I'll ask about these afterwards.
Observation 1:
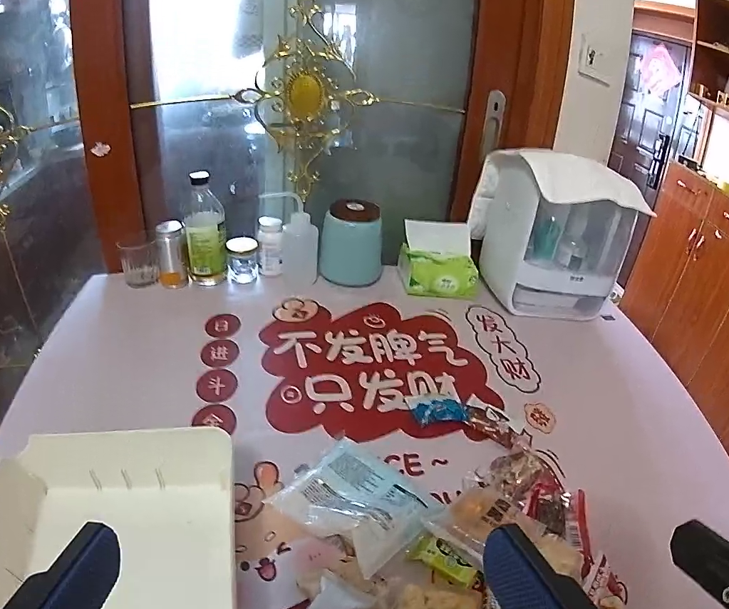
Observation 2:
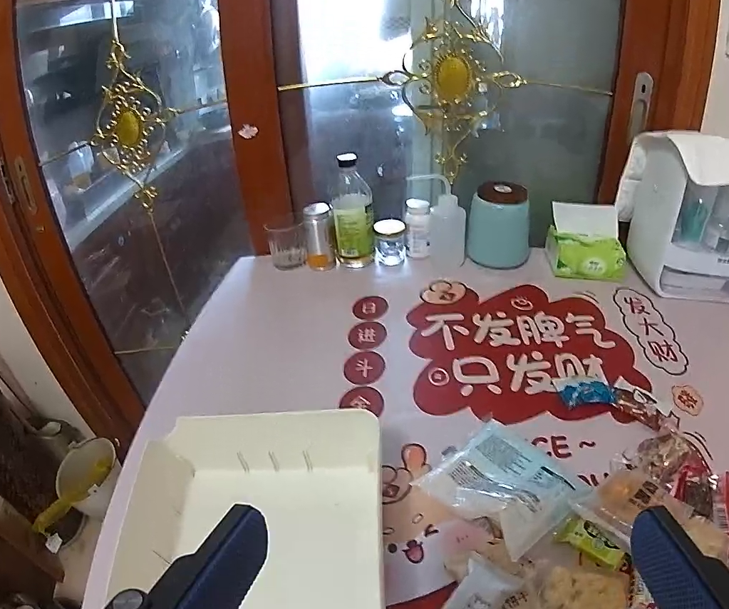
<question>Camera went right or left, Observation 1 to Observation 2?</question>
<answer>left</answer>
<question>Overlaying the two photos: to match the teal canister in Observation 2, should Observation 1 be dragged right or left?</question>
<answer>right</answer>
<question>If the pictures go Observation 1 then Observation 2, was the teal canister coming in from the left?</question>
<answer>yes</answer>
